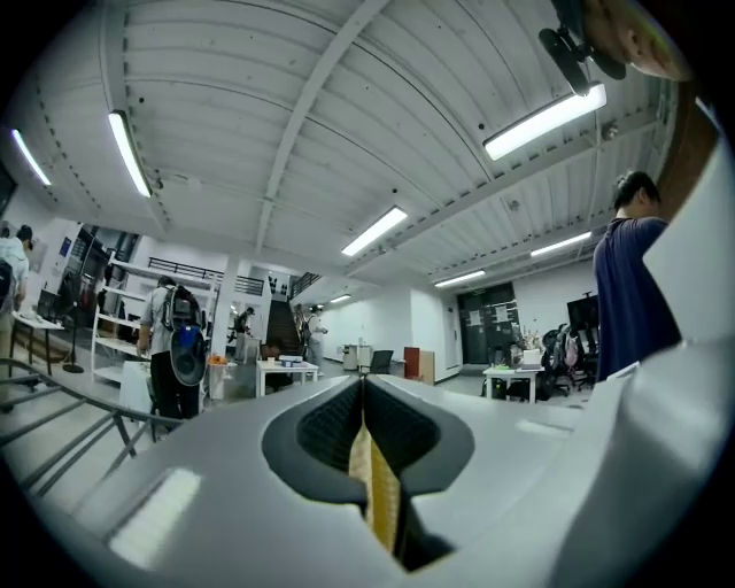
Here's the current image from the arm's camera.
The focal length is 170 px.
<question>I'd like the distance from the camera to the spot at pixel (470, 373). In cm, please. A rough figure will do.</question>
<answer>Looks like 445 cm.</answer>
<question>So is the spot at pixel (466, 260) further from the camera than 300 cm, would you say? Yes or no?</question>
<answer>Yes</answer>
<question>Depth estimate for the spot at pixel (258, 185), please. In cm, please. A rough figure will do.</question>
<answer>About 179 cm.</answer>
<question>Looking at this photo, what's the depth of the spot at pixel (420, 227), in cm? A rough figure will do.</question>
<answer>It's about 245 cm away.</answer>
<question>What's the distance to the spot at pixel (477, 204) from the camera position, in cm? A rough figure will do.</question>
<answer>177 cm, roughly.</answer>
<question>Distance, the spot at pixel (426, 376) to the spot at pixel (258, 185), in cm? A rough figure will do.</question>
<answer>Around 455 cm.</answer>
